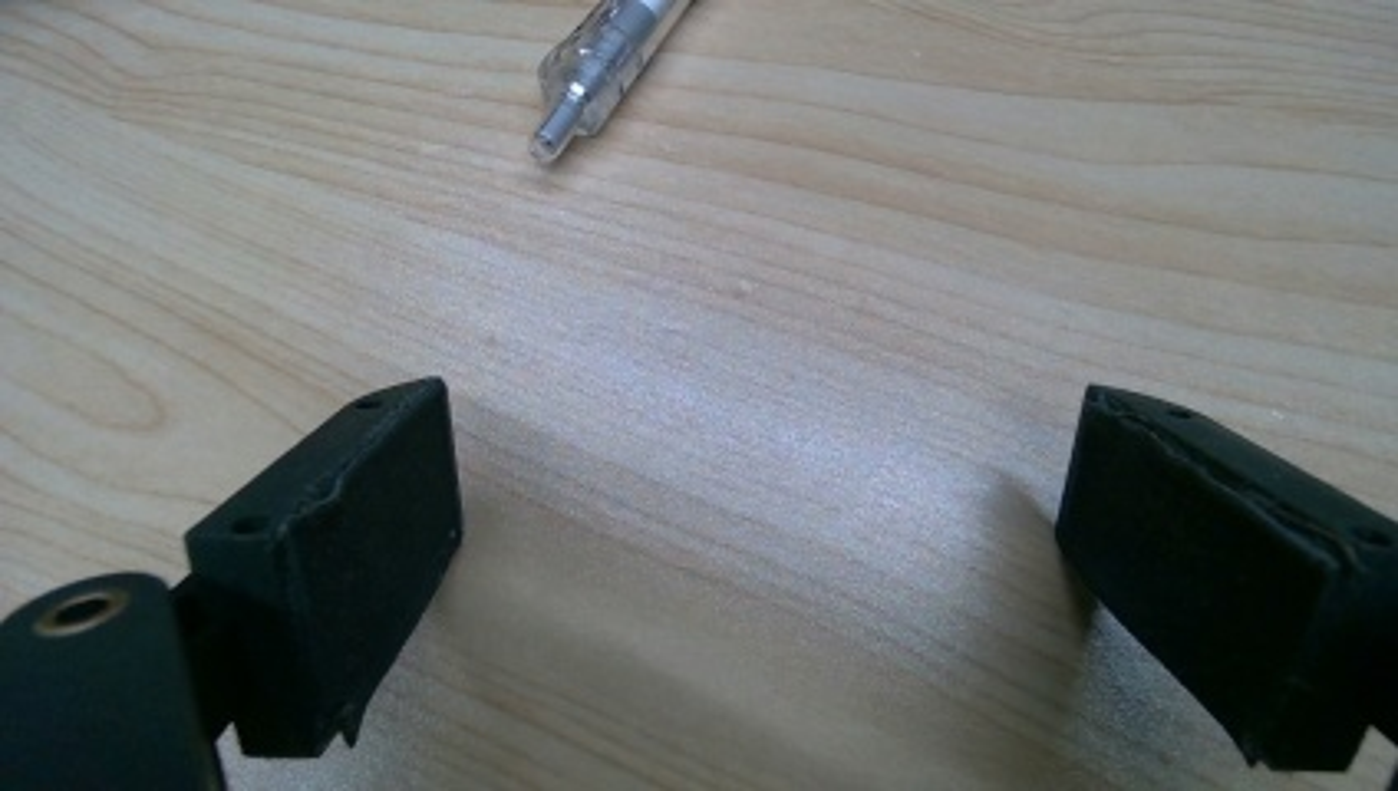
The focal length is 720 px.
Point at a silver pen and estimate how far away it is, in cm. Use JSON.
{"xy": [588, 70], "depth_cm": 12.7}
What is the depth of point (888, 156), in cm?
13.1
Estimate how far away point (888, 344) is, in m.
0.11
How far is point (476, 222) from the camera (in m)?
0.12
